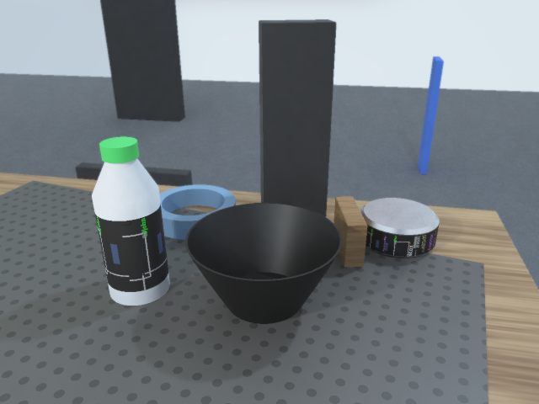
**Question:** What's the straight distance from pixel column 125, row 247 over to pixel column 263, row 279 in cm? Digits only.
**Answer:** 13.1

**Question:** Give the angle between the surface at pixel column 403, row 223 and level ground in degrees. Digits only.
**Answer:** 0

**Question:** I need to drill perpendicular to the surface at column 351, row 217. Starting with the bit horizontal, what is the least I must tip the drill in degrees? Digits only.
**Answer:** 90

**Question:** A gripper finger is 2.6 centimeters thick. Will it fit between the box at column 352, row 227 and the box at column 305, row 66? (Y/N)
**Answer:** Y.

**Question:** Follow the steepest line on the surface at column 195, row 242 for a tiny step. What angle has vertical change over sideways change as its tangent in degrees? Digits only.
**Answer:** 66

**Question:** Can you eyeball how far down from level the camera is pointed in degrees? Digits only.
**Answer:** 25

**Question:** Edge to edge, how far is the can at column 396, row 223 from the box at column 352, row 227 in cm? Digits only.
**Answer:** 0.6

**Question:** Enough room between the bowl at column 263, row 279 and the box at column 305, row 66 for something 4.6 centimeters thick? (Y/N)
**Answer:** Y.

